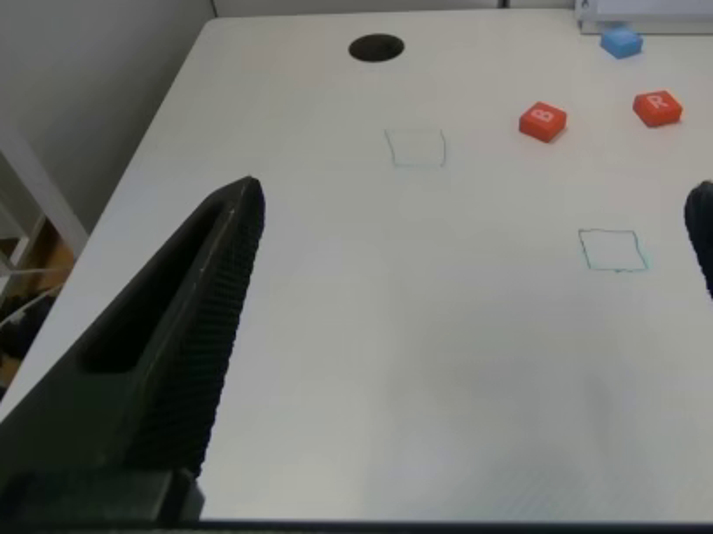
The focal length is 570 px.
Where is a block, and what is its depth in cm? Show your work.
Pixel: (656, 107)
Endpoints: (636, 113), (678, 103)
Size in pixels = √((678 - 636)² + (113 - 103)²) = 43 px
Actual size ≈ 3.6 cm
Distance = focal length × actual size / size in pixels = 570 × 3.6 / 43 = 47.7 cm
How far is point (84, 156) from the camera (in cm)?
51.6
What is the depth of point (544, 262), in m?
0.39
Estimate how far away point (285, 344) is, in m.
0.35
